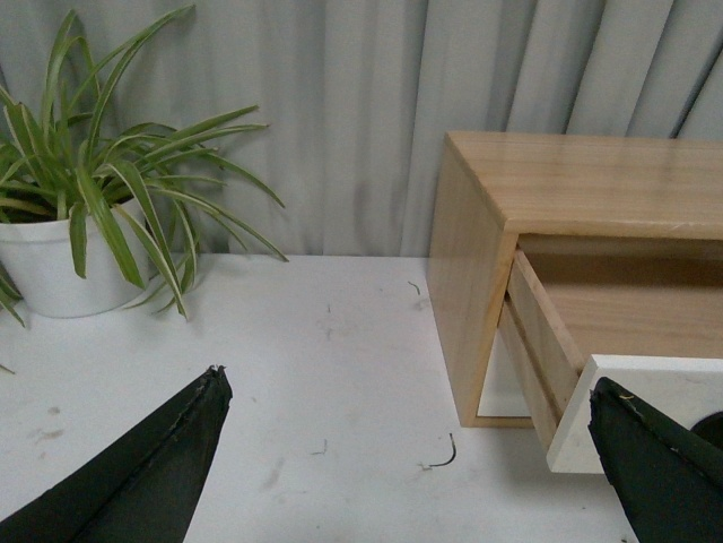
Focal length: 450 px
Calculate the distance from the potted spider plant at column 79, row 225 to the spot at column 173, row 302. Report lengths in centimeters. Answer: 18.5 cm.
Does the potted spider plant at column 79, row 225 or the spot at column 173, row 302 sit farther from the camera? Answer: The spot at column 173, row 302.
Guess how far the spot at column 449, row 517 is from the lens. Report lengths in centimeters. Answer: 34.6 cm.
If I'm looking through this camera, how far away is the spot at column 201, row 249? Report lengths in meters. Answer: 0.691 m.
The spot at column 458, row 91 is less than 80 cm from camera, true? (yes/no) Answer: Yes.
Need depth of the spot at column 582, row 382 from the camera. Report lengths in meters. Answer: 0.216 m.
